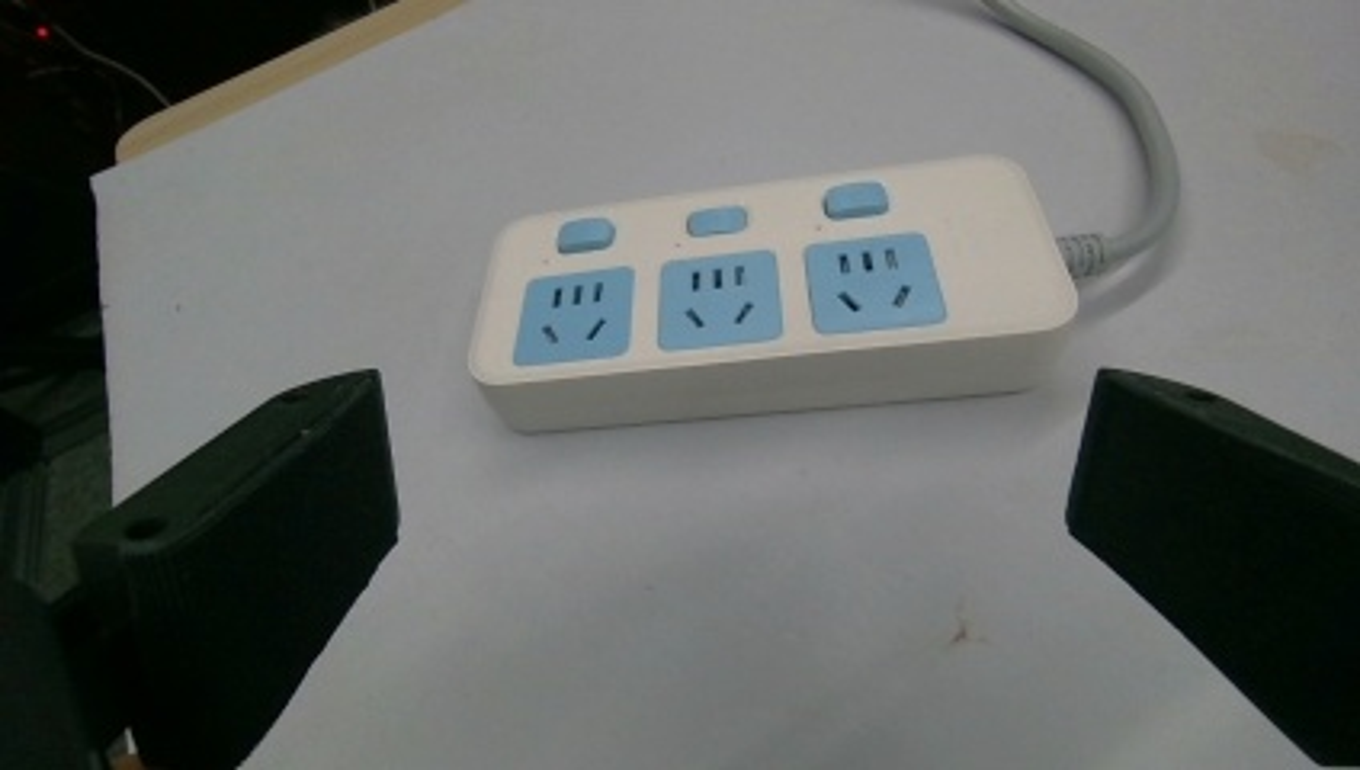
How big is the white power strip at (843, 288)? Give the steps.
True size ≈ 16.6 cm
Edge pixels: (475, 325), (1063, 267)
Size in the image = √((1063 − 475)² + (325 − 267)²) = 591 px
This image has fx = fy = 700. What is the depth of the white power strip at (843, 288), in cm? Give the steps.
Distance = focal length × true size ÷ size in the image = 700 × 16.6 ÷ 591 = 19.7 cm
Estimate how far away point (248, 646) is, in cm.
6.4
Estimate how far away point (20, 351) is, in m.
1.18
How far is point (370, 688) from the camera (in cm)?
18.3
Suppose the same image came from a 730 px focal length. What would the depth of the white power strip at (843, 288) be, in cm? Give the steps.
Distance = focal length × true size ÷ size in the image = 730 × 16.6 ÷ 591 = 20.5 cm
